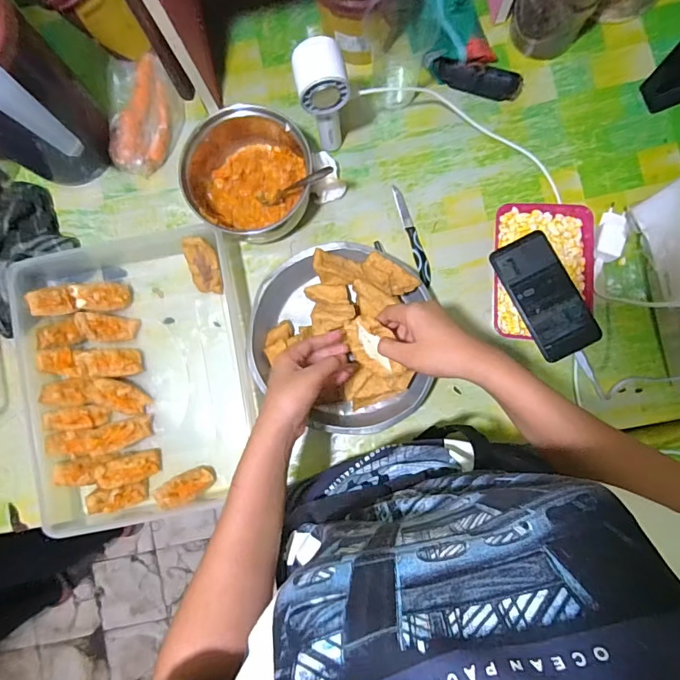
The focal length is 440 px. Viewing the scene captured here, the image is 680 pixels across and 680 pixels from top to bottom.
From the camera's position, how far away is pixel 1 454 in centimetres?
63.2

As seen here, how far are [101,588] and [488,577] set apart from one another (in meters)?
1.535

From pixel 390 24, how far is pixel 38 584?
1.660 metres

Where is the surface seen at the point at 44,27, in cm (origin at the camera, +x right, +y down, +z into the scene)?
(-40.7, -43.0, 62.7)

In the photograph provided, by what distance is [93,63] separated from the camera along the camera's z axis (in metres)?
0.673

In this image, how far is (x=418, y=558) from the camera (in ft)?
0.745

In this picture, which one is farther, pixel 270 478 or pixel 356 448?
pixel 356 448

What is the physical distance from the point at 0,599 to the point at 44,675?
1.005 feet

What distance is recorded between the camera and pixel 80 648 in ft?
4.380

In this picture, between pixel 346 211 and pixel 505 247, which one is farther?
pixel 346 211

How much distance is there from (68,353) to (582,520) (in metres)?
0.621

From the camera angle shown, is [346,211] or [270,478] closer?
[270,478]

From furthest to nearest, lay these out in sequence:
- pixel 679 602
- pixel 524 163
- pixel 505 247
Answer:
pixel 524 163 > pixel 505 247 > pixel 679 602

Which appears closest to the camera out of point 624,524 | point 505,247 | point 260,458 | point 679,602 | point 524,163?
point 679,602

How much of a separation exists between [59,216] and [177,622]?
1.944 feet

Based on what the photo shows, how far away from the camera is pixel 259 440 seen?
1.323 ft

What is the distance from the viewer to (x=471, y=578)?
8.22 inches

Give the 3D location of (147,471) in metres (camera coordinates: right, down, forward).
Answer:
(-0.257, 0.176, 0.588)

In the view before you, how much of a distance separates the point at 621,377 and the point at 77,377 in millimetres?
725

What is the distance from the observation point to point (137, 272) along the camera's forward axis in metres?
0.645

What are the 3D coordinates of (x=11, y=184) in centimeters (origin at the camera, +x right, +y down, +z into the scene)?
(-48.3, -22.8, 66.3)

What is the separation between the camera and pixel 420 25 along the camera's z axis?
630 mm

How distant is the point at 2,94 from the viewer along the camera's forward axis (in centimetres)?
44.5
